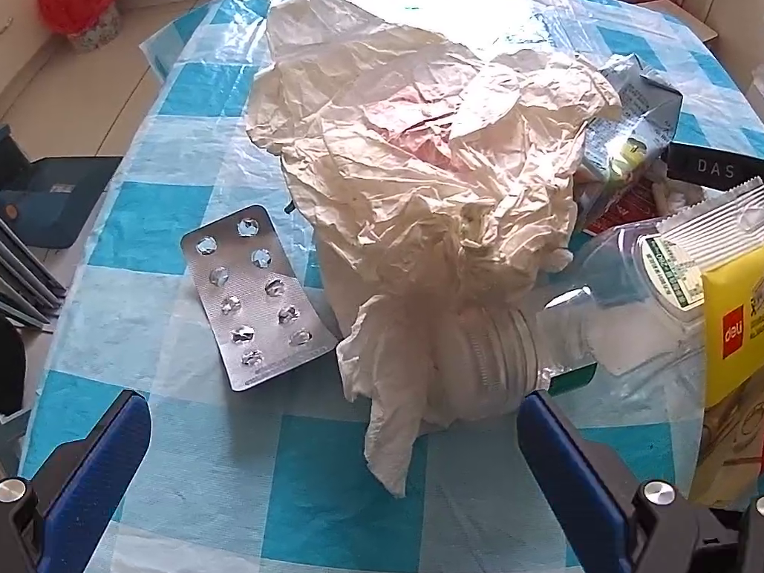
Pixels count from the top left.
Input: If this photo were flipped top-to-bottom, on which side of centre would the silver blister pack be: right or left?
Output: left
Input: In a per-half count of items, which half's total, left or right, does the silver blister pack add to?
Output: left
